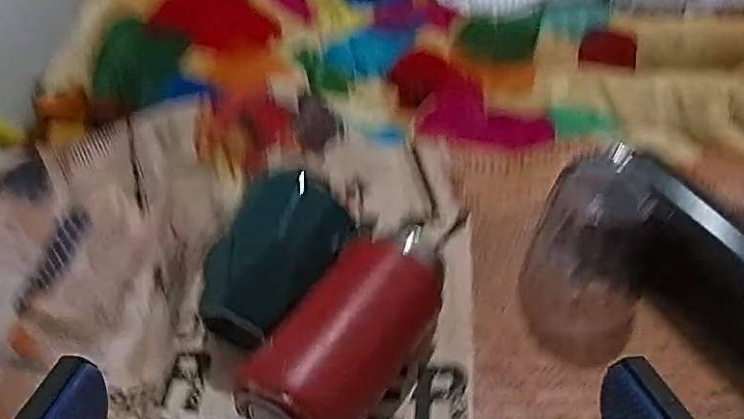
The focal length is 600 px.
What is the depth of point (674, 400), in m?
0.088
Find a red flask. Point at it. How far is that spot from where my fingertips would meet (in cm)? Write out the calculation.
Where the fingertips would meet: pixel (354, 349), depth ≈ 13.1 cm
Red flask: pixel (312, 384), depth ≈ 24.4 cm
Forward = object depth − fingertip depth = 24.4 − 13.1 = 11.3 cm
Right of the fingertips ≈ -1.8 cm
Down from the fingertips ≈ 4.6 cm
Straight-line distance = √(forward² + right² + down²) = √(11.3² + (-1.8)² + 4.6²) = 12.3 cm
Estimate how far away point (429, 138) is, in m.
0.600
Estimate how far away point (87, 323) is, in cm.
46.4
